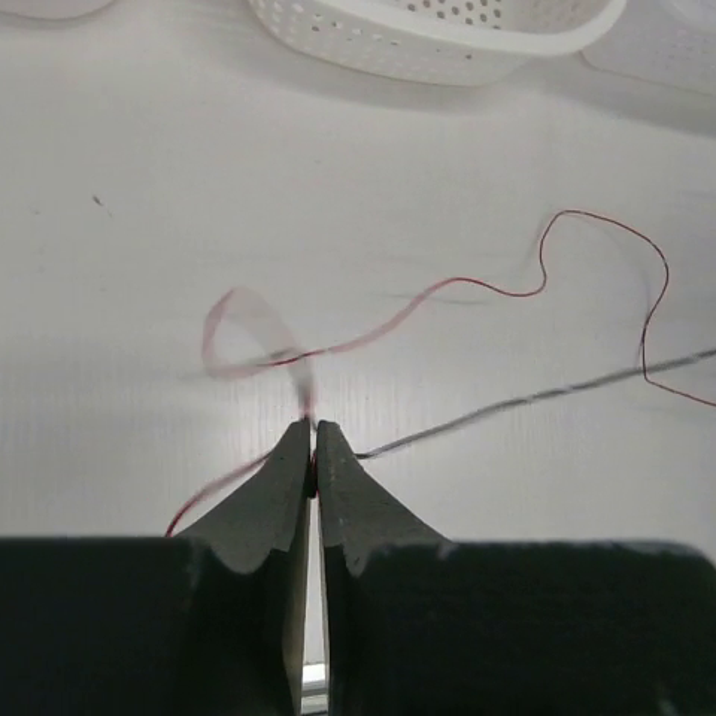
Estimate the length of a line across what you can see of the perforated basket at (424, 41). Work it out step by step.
Physical span ~ 17.8 cm
Edge pixels: (284, 42), (591, 42)
Span in pixels = 591 - 284 = 307 px
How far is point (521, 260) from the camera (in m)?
0.39
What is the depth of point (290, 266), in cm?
35.8
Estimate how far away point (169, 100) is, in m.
0.35
